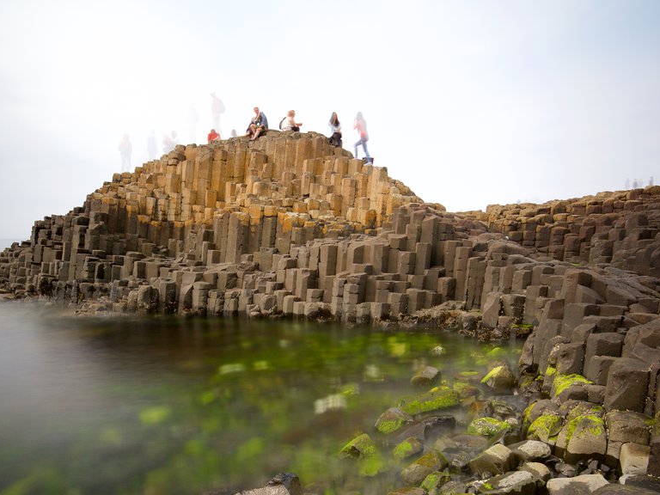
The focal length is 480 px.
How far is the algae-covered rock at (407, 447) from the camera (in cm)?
613.7
